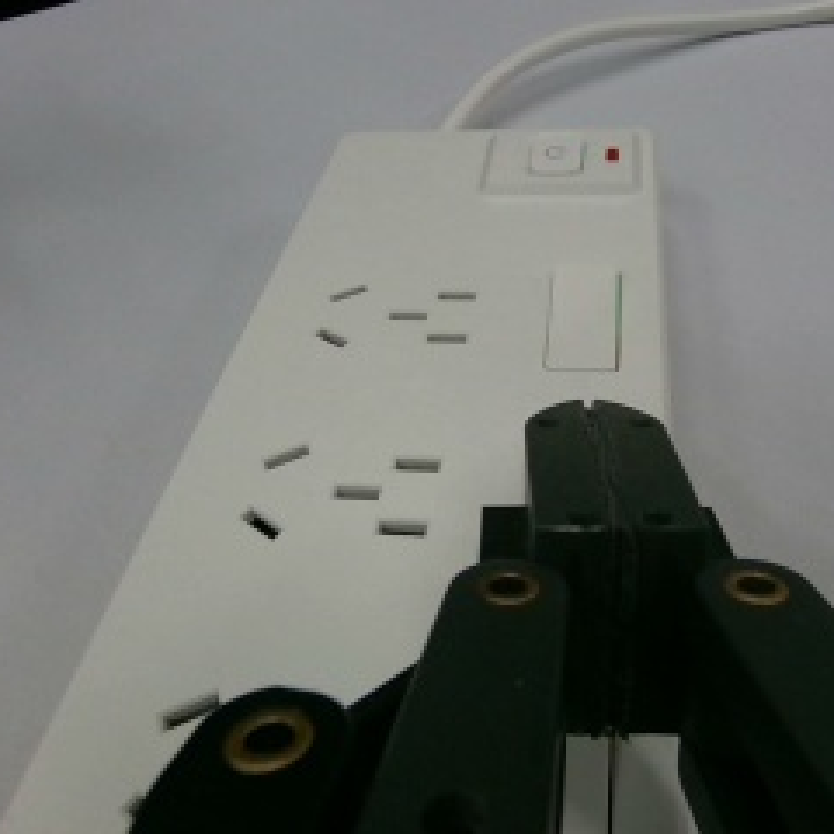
the rocker switch @ <585, 317> distance to camera: 0.147m
the rocker switch @ <585, 317> - width: 0.013m
nearer to lens (the main switch @ <564, 161> / the strip): the strip
